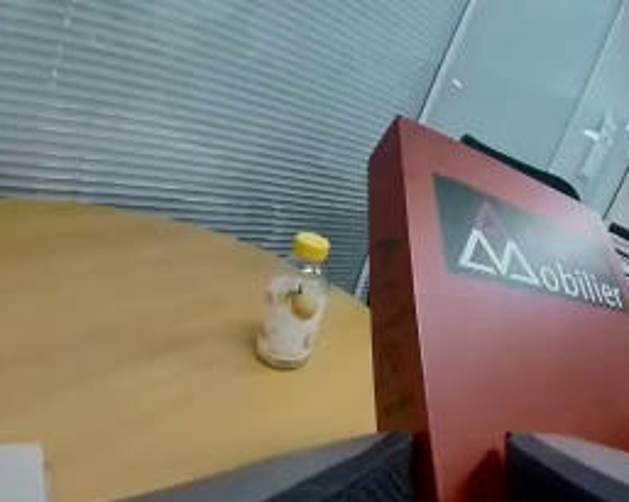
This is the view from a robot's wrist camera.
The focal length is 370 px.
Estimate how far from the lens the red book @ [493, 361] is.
That's 0.115 meters.
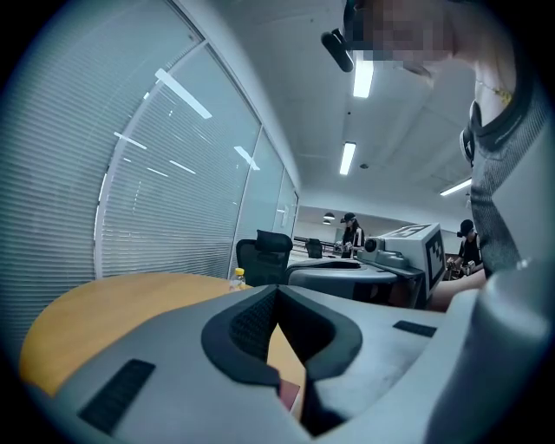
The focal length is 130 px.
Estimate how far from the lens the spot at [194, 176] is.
That's 0.808 meters.
